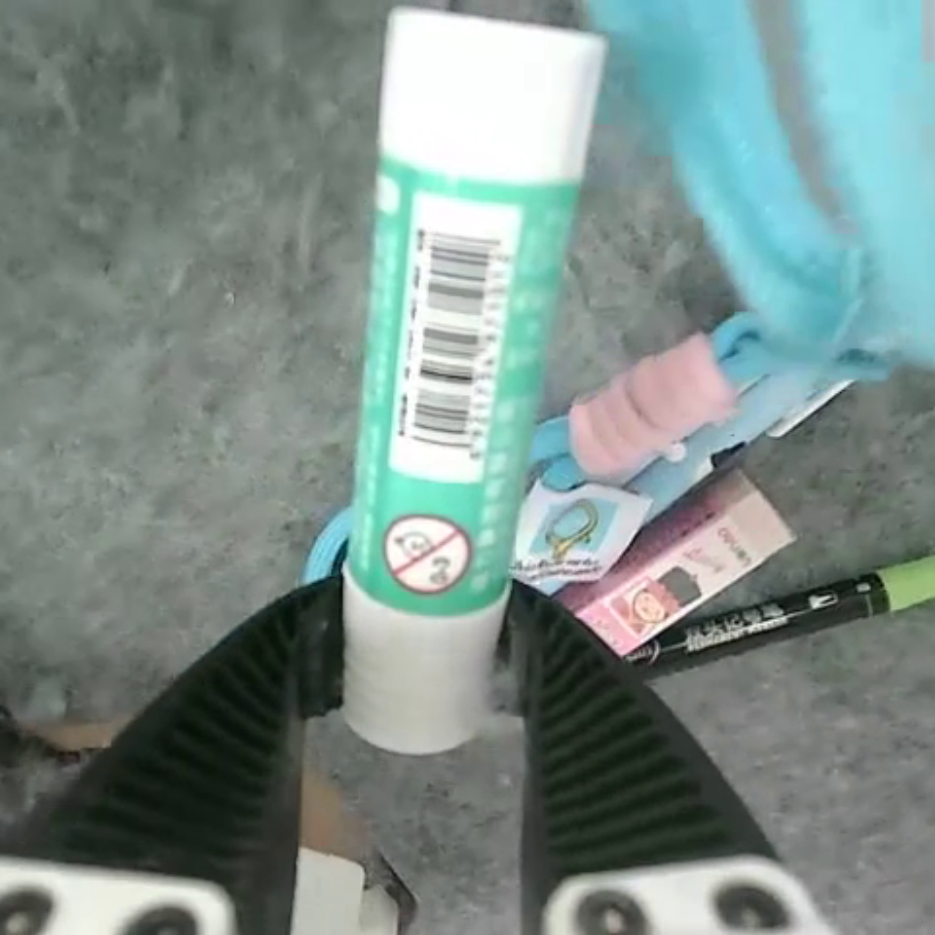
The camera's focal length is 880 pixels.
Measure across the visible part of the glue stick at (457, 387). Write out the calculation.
Real span: about 2.1 cm
Edge pixels: (362, 374), (538, 399)
Span in pixels = sqrt((538 - 362)^2 + (399 - 374)^2) = 178 px
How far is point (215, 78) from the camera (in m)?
0.170
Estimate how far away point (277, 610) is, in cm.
12.0
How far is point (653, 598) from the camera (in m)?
0.200
